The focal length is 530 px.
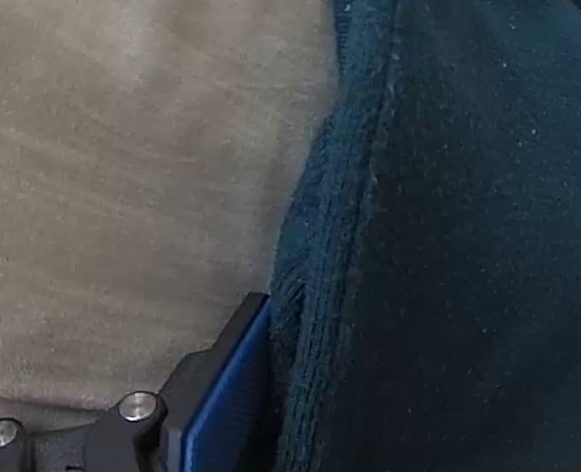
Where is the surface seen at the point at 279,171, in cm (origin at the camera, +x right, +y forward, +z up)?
(-0.2, 11.4, 1.4)

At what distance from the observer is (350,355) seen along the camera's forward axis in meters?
0.107

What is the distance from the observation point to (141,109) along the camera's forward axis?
95 mm

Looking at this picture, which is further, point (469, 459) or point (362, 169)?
point (469, 459)

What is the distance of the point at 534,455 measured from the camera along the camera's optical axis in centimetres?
15.6

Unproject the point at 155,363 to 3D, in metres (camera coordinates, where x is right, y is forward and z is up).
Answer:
(-0.026, 0.096, -0.024)

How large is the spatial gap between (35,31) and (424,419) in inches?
4.77

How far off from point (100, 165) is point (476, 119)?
0.320 feet

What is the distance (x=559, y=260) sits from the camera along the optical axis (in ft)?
0.511

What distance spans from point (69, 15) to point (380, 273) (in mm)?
81

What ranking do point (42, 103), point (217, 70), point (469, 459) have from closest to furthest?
point (42, 103) → point (217, 70) → point (469, 459)

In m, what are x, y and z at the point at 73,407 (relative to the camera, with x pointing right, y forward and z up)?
(-0.040, 0.086, -0.031)

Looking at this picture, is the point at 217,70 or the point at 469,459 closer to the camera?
the point at 217,70

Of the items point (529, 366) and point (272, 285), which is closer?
point (272, 285)

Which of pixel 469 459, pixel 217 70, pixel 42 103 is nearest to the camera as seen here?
pixel 42 103

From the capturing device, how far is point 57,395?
0.275 ft

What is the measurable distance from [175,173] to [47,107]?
28mm

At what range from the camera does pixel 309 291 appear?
104 mm

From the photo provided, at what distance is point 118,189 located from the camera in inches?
3.64

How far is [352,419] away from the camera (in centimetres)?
10.9

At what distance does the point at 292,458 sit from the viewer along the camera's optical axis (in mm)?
100

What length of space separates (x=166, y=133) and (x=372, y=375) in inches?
2.59
